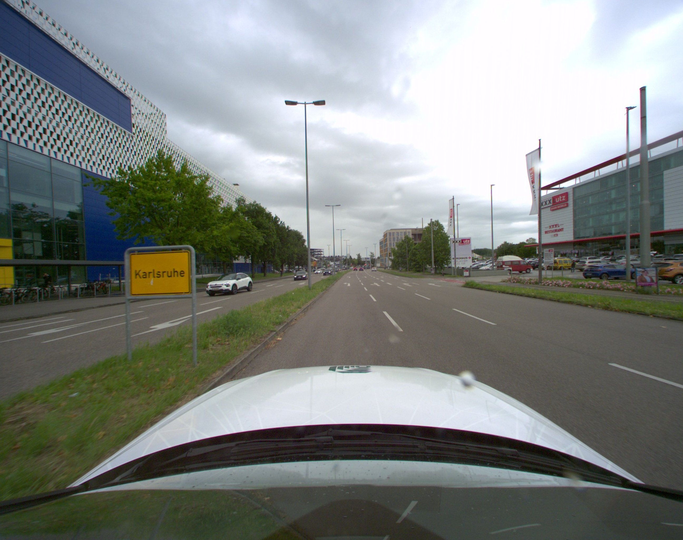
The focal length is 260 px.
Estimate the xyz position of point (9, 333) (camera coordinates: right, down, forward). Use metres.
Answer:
(-9.91, 1.88, 7.52)

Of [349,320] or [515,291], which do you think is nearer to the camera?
[349,320]

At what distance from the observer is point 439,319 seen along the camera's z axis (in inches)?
308

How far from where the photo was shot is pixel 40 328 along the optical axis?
317 inches

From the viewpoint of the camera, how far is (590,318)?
781 cm

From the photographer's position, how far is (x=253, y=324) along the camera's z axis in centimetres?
547

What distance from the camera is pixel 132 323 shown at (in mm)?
7935

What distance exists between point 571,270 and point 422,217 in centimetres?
2516

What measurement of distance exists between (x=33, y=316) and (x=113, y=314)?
4.15 m

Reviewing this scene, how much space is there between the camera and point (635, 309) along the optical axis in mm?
8695

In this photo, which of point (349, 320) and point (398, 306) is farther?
point (398, 306)

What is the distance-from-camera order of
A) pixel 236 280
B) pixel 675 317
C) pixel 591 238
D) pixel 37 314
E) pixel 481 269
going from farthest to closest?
pixel 591 238 > pixel 481 269 > pixel 236 280 > pixel 37 314 > pixel 675 317

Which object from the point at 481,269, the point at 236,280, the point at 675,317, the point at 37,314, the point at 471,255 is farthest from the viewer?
the point at 481,269

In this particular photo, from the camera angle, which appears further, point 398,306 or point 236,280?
point 236,280

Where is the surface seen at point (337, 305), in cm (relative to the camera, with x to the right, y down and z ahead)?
(-38, 156, 1100)

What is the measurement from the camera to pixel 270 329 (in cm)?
596

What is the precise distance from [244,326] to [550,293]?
48.0 ft

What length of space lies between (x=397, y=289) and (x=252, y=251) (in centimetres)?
2971

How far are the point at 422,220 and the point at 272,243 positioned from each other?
30.3 m

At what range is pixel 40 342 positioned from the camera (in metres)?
5.91

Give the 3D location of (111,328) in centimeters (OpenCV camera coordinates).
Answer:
(-666, 168, 725)

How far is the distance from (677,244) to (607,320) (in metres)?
85.3

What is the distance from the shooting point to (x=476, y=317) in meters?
8.12
